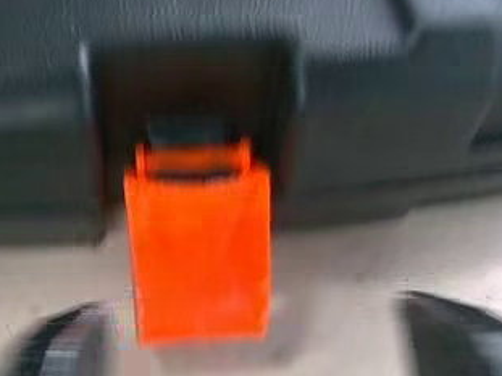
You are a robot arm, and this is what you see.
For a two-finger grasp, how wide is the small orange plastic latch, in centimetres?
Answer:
Roughly 2.8cm
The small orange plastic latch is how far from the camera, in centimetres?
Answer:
Roughly 12.5cm
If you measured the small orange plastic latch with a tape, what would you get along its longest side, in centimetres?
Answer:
Roughly 4.0cm
